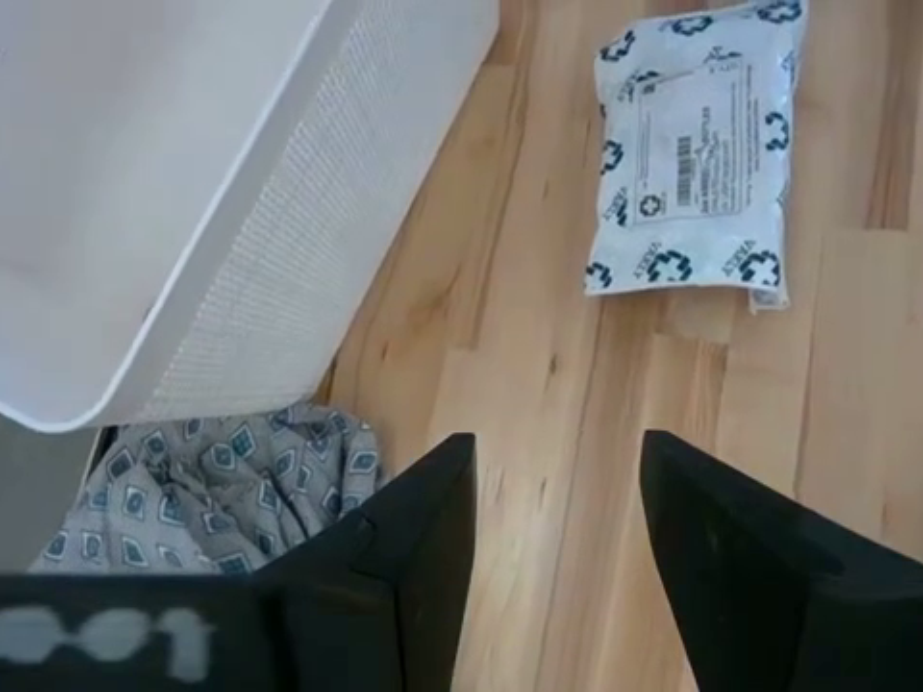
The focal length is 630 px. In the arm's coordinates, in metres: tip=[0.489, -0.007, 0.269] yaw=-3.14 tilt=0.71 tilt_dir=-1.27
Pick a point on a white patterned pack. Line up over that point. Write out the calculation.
White patterned pack: at (695, 150)
Spot straight below the gripper: (643, 530)
Error right in the image ≈ 0.046 m
Error up in the image ≈ 0.204 m
Image right, in the arm's axes = (cos(yaw), sin(yaw)) = (cos(-3.14), sin(-3.14)) = (-1.000, -0.002)
Image up, in the arm's axes = (-sin(yaw), cos(yaw)) = (0.002, -1.000)
Move = error right * image right + error up * image up = 0.046 * (-1.000, -0.002) + 0.204 * (0.002, -1.000) = (-0.046, -0.204) m
New position = tip + move = (0.489, -0.007) + (-0.046, -0.204) = (0.443, -0.211) m
Length of the move = sqrt((-0.046)^2 + (-0.204)^2) = 0.209 m
Lined up already (within 0.02 m)? 0.209 >= 0.02, so no
